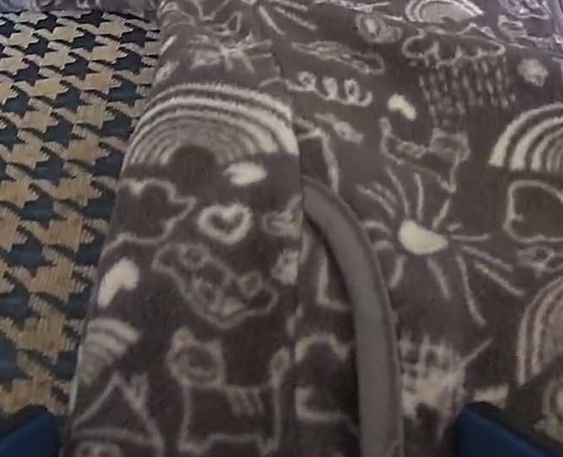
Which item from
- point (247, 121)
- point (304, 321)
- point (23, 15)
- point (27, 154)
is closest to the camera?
point (304, 321)

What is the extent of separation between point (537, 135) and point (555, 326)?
0.083 meters

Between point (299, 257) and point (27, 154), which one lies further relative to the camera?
point (27, 154)

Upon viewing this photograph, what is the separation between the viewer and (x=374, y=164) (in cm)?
19.4

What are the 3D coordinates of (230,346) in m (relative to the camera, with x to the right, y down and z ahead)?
(-0.012, 0.028, 0.147)

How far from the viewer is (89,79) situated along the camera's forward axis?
27.4 cm

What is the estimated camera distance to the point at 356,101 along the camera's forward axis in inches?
8.54

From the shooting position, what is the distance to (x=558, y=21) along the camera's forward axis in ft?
0.960

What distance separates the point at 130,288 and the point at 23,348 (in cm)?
4.9

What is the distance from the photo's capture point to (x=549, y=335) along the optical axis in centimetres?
15.8

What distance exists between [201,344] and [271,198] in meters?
0.048

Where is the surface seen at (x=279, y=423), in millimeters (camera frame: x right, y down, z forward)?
(0, 43, 136)

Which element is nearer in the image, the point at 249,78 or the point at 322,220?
the point at 322,220

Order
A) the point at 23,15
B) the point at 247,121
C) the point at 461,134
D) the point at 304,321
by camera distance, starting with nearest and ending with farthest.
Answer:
the point at 304,321 < the point at 247,121 < the point at 461,134 < the point at 23,15

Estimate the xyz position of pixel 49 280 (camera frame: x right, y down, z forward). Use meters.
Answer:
(-0.076, 0.017, 0.198)

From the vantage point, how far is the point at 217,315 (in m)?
0.152

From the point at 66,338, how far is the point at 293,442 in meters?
0.084

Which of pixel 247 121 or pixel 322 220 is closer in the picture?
pixel 322 220

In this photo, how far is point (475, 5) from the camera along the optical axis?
11.34 inches

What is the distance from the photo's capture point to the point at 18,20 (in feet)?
1.025

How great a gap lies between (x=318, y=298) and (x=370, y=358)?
2.0cm

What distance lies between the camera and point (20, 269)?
0.200 m

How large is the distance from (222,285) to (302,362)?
0.029m
